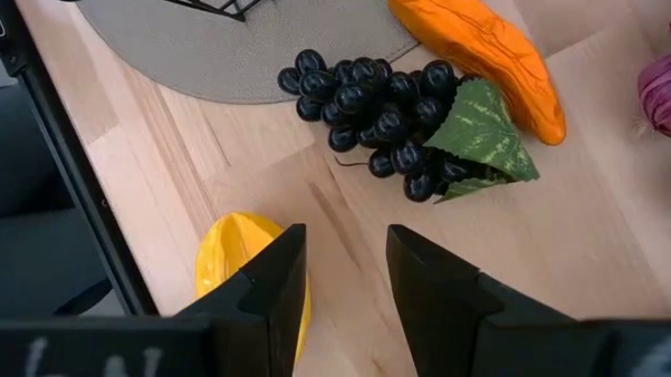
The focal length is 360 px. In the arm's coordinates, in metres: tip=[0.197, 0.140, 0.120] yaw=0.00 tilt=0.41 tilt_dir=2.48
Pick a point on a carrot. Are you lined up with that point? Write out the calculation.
Carrot: at (475, 49)
Going straight down, the gripper lands at: (402, 183)
Gap right in the image ≈ 0.039 m
Gap up in the image ≈ 0.076 m
Image right, in the arm's axes = (cos(yaw), sin(yaw)) = (cos(0.00), sin(0.00)) = (1.000, 0.000)
Image up, in the arm's axes = (-sin(yaw), cos(yaw)) = (0.000, 1.000)
Move = gap right · image right + gap up · image up = 0.039 · (1.000, 0.000) + 0.076 · (0.000, 1.000) = (0.039, 0.076) m
New position = tip + move = (0.197, 0.140) + (0.039, 0.076) = (0.236, 0.216) m
Distance to move = √(0.039² + 0.076²) = 0.085 m
Lined up (within 0.02 m)? 0.085 ≥ 0.02, so no
